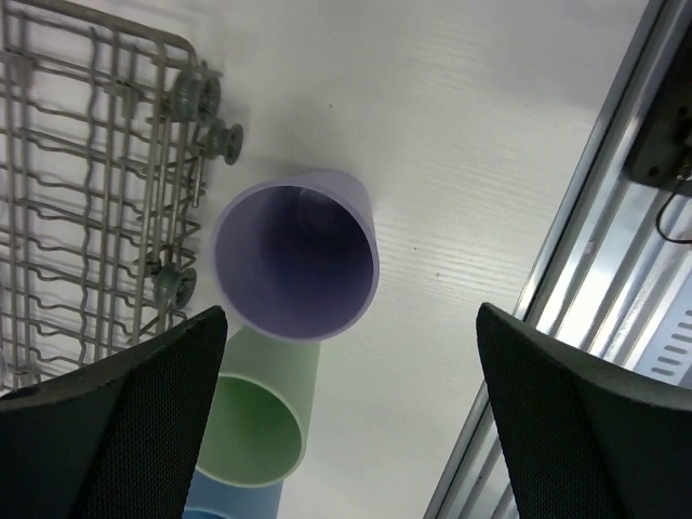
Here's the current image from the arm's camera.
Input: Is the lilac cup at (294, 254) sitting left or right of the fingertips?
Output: Left.
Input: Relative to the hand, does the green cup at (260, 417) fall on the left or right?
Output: Left.
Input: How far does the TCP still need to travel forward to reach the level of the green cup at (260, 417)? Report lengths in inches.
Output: 1.1 in.
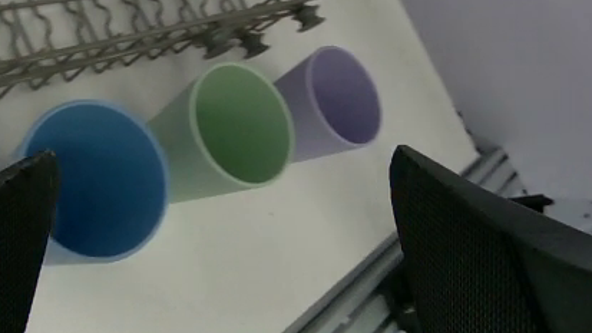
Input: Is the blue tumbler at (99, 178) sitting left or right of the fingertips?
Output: Left.
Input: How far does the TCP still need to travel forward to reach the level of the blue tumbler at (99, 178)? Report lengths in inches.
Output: 4.1 in.
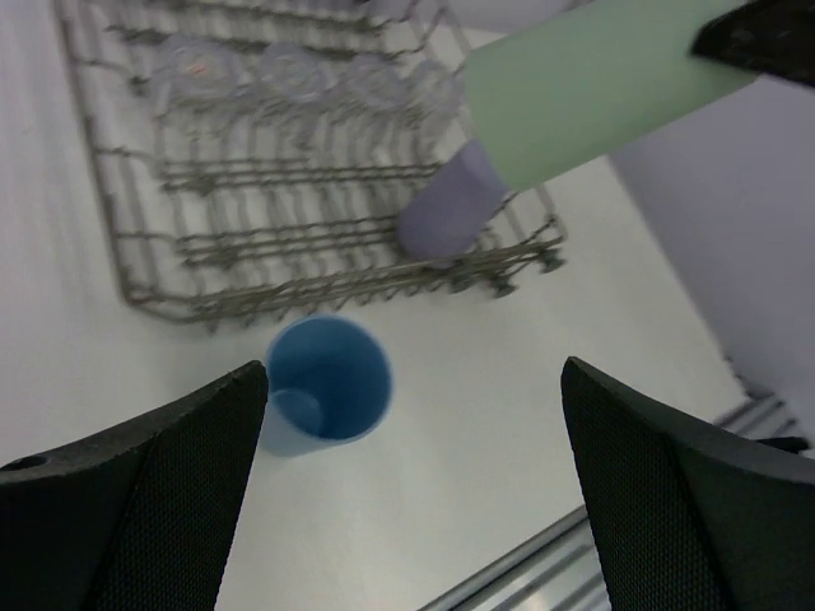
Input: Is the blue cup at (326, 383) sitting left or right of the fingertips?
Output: Left.
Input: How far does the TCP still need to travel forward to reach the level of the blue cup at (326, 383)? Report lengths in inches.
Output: 5.2 in.
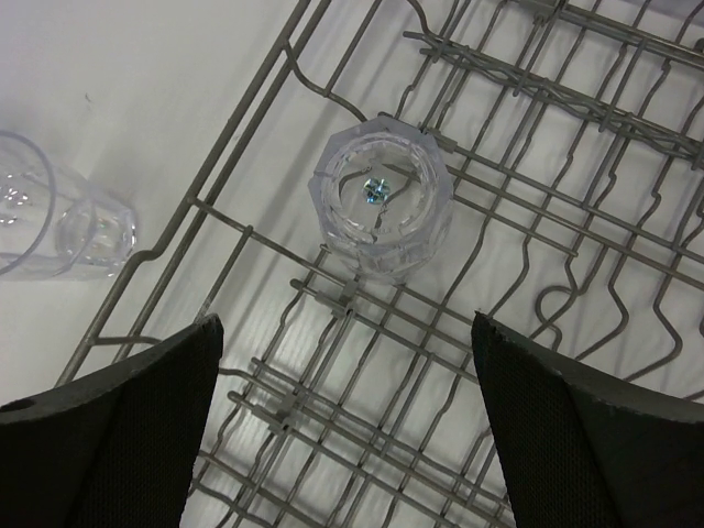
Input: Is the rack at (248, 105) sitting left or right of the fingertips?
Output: Left.
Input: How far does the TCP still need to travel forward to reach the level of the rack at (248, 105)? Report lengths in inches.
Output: 5.3 in.
